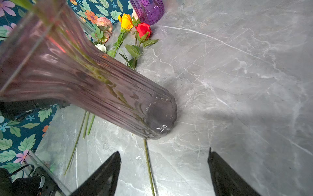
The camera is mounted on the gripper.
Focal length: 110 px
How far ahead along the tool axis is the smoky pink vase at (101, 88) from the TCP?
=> 0.046 metres
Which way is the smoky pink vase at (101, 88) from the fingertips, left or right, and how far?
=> left by 0.065 metres
